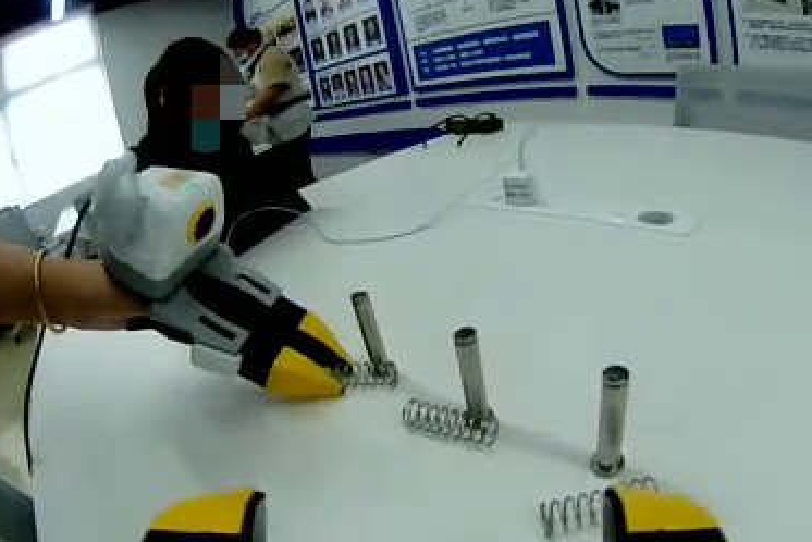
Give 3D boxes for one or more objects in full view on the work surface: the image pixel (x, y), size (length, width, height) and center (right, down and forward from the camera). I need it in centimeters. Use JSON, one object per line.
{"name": "metal pin", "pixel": [608, 458], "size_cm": [1.3, 0.8, 5.7], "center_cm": [8.8, 6.8, 17.6]}

